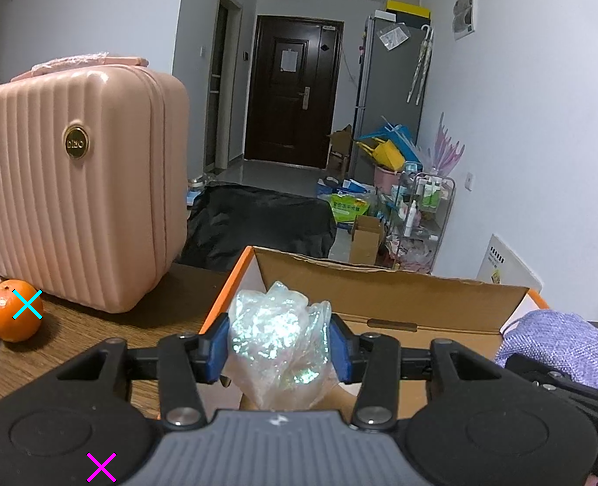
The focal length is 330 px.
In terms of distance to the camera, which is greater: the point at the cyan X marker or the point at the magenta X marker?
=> The point at the cyan X marker.
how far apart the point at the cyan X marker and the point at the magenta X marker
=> 28.2 cm.
